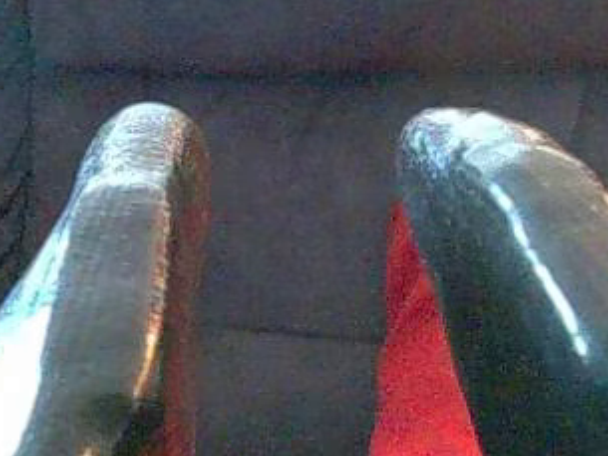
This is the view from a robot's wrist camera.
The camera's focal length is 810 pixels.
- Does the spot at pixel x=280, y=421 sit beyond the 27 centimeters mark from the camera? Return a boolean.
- True
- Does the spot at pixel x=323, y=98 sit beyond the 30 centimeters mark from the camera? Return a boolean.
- True
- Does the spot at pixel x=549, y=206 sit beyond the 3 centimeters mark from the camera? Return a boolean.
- True
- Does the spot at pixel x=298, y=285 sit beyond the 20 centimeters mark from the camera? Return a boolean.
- True
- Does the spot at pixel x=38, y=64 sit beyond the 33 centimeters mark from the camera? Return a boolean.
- True
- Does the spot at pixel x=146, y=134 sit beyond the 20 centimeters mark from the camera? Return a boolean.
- False
